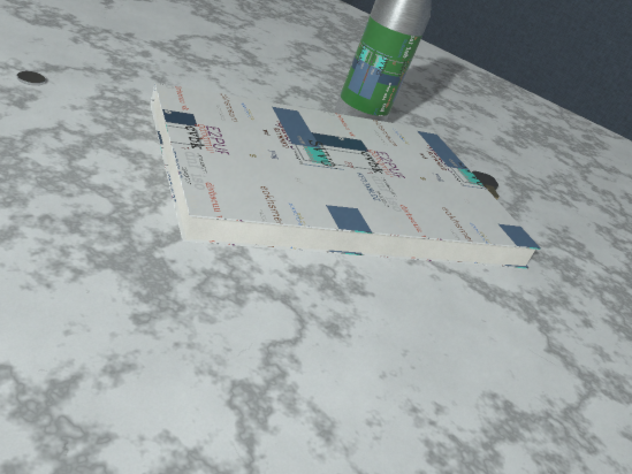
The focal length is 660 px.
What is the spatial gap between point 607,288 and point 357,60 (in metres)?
0.254

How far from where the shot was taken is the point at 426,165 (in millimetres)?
497

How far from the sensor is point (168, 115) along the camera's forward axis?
0.426 metres

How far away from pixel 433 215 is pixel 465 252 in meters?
0.031

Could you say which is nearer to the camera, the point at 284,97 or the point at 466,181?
the point at 466,181

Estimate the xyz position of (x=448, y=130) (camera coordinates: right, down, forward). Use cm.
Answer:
(12.4, -10.0, 62.6)

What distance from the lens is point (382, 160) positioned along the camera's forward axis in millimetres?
478

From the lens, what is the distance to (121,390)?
261 mm

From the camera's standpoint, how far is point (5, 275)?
0.289 m

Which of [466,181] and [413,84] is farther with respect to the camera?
[413,84]

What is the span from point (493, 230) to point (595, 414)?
0.442 feet

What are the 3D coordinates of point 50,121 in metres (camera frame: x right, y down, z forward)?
(-0.167, -0.072, 0.406)

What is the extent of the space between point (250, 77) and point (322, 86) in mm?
75

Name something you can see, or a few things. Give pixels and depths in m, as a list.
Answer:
- book [325, 183]: 0.420 m
- coin [31, 78]: 0.439 m
- bottle [390, 38]: 0.517 m

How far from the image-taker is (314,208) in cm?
39.0

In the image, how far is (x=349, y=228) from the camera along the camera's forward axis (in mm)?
385

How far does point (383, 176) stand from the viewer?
45.7cm
